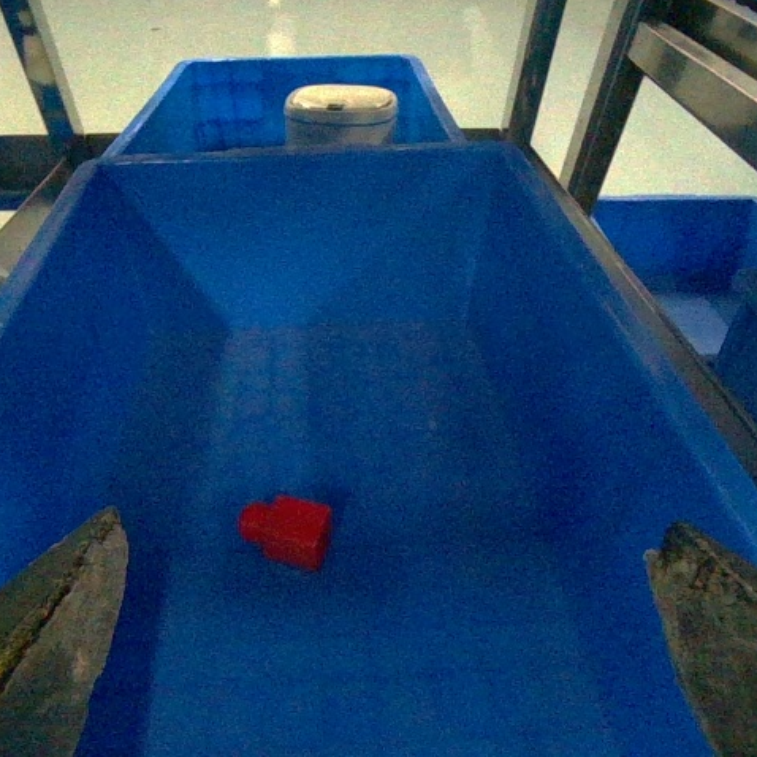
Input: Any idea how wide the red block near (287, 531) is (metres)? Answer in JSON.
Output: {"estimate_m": 0.059}
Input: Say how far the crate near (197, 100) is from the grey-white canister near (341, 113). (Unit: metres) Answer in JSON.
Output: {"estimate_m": 0.273}
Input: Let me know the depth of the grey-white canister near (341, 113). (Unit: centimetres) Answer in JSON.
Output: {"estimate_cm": 72.8}
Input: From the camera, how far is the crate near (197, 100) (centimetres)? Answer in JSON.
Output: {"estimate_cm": 89.0}
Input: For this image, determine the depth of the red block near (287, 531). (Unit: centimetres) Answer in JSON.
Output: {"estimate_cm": 40.2}
